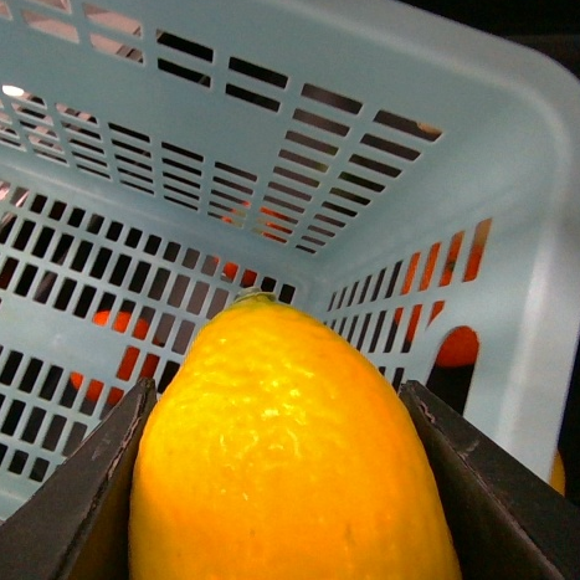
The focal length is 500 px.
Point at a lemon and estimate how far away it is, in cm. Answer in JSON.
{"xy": [286, 470], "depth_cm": 6.6}
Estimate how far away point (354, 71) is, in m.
0.17
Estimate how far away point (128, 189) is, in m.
0.32
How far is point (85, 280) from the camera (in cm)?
32.1
